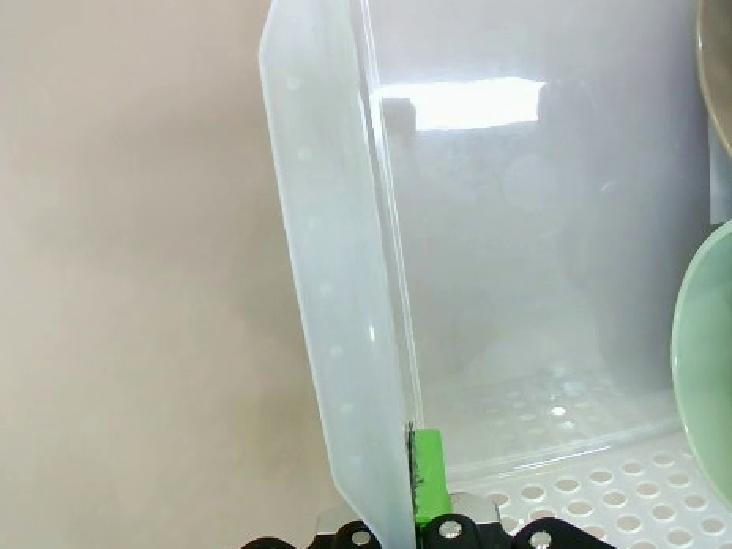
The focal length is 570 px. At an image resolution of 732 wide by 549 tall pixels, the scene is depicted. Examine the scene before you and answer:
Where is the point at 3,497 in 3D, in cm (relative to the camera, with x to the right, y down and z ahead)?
(-17.2, 10.4, 21.7)

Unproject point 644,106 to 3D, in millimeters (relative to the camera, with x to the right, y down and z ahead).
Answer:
(98, -60, 181)

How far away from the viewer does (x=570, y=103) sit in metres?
0.179

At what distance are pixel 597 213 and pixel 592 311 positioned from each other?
0.036m

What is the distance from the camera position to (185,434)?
0.202 m

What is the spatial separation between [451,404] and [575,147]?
3.99 inches

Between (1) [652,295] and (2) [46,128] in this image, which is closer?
(2) [46,128]

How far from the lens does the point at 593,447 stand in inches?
8.05

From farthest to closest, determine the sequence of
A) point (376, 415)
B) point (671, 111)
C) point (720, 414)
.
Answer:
1. point (671, 111)
2. point (720, 414)
3. point (376, 415)

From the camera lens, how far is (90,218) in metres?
0.183

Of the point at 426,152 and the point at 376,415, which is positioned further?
the point at 426,152

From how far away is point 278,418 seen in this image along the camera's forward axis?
0.198 metres

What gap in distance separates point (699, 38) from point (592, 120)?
0.159ft

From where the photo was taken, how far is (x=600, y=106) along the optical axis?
0.589ft

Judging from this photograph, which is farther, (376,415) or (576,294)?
(576,294)

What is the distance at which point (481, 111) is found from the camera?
0.177 m

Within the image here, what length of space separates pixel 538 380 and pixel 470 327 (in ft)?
0.116

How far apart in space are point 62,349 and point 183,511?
0.266 feet

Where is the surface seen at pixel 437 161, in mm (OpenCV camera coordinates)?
(23, -36, 180)

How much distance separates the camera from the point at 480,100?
176 millimetres

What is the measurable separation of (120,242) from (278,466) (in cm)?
9.9

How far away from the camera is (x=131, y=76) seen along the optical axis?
0.171m

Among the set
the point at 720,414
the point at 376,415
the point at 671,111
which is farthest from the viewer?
the point at 671,111
